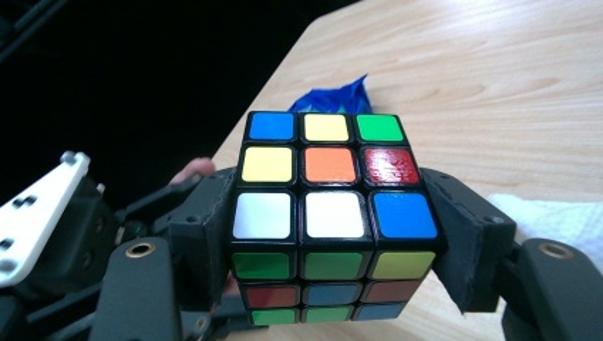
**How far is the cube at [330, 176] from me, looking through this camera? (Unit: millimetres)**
93 mm

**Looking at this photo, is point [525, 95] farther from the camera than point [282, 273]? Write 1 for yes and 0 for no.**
1

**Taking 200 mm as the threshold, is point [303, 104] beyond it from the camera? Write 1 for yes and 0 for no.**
1

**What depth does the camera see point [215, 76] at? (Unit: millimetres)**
1070 mm

